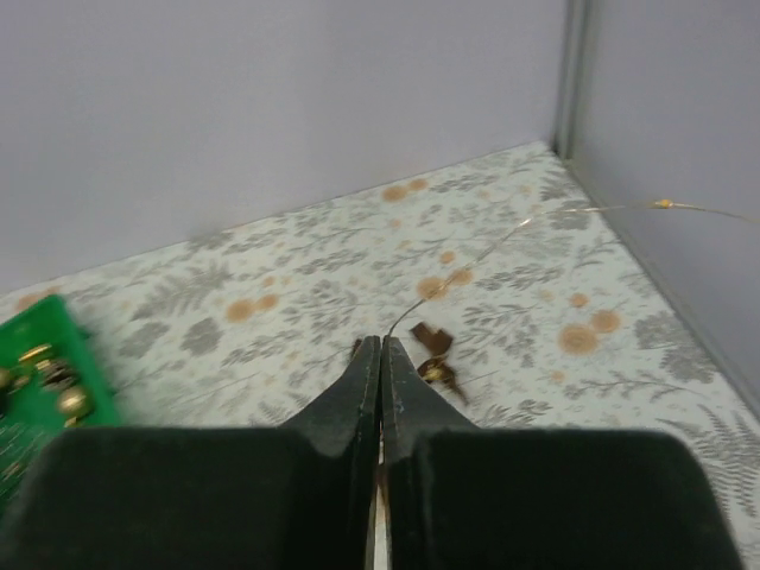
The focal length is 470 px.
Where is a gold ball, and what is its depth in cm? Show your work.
Location: (75, 404)
Edges: (66, 388), (80, 417)
Apparent size = √((80 − 66)² + (417 − 388)²) = 32 px
True size ≈ 3.9 cm
Distance from the camera = focal length × true size / apparent size = 470 × 3.9 / 32 = 57.3 cm
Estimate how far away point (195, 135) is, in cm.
62.6
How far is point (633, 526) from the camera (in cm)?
3.0
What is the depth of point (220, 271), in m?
0.69
